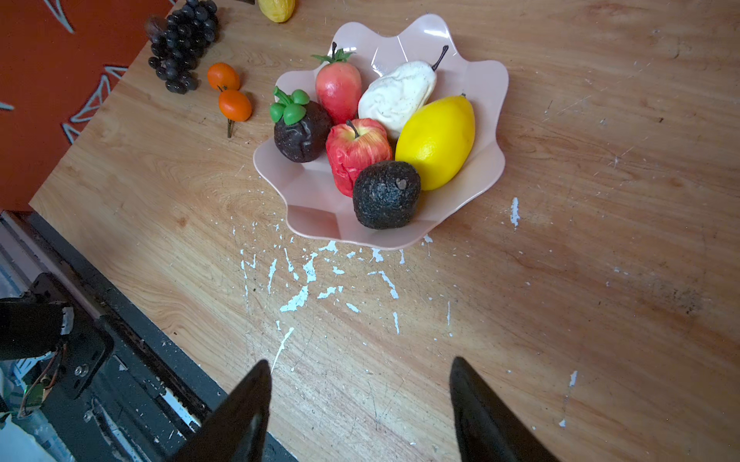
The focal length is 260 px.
Does the dark avocado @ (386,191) measure more than 40 mm in width?
[a] No [b] Yes
Answer:
b
Could you work out how the fruit bowl @ (320,217) must move to reach the dark avocado @ (386,191), in terms of the camera's left/right, up/down and forward/back?
[a] left: 61 mm, up: 17 mm and back: 69 mm [b] right: 61 mm, up: 17 mm and back: 69 mm
Answer:
b
Work out the camera-relative left/right, up/down and forward/back move that takes the dark avocado @ (386,191) to the spot where the red apple @ (358,146) is.
[a] left: 21 mm, down: 44 mm and forward: 48 mm [b] left: 21 mm, up: 44 mm and forward: 48 mm [c] right: 21 mm, up: 44 mm and forward: 48 mm [d] right: 21 mm, down: 44 mm and forward: 48 mm
Answer:
b
